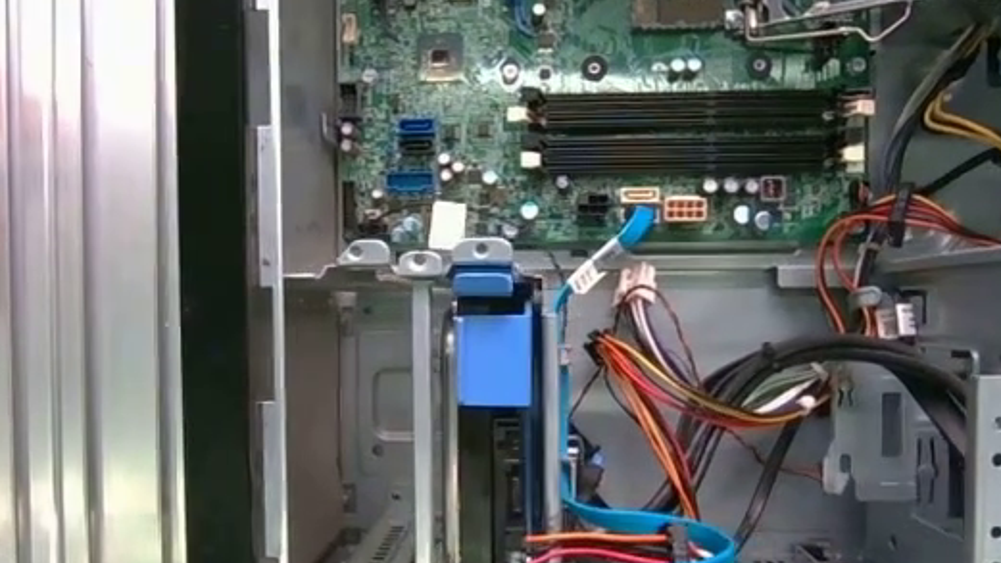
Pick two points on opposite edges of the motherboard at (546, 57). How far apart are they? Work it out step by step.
Physical size ≈ 24.4 cm
Opposite edges: (341, 57), (869, 57)
Apparent size = 869 - 341 = 528 px
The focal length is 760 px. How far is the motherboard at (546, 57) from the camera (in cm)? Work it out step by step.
Depth = focal length · physical size / apparent size = 760 · 24.4 / 528 = 35.1 cm
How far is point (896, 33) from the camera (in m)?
0.339
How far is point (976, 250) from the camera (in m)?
0.254
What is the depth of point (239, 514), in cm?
20.9
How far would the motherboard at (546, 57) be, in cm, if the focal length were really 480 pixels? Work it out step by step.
Depth = focal length · physical size / apparent size = 480 · 24.4 / 528 = 22.2 cm
